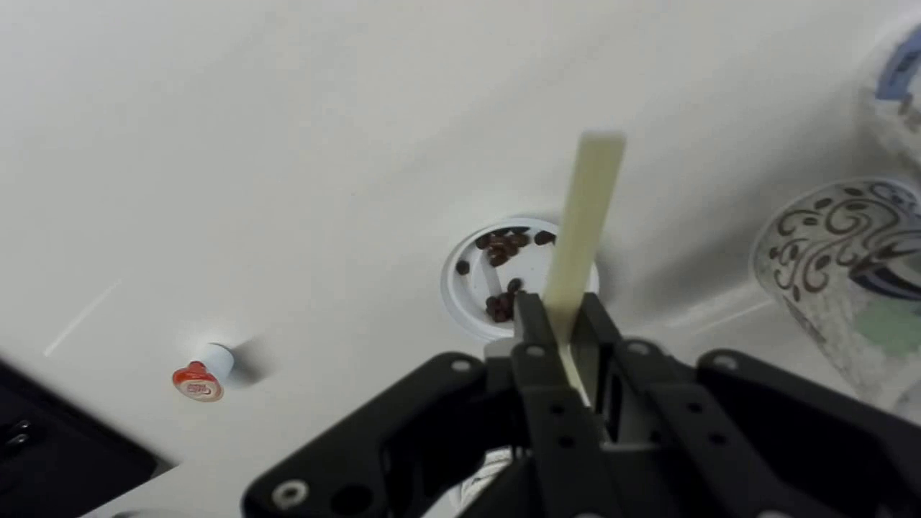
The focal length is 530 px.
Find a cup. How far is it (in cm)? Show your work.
Location: (839, 239)
Edge pixels: (835, 183), (835, 367)
Span in the image = 367 - 183 = 184 px
Real span ≈ 9.6 cm
Depth = focal length × real span / span in the image = 530 × 9.6 / 184 = 27.7 cm
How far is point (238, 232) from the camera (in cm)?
33.1
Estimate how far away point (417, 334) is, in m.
0.373
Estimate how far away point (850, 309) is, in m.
0.242
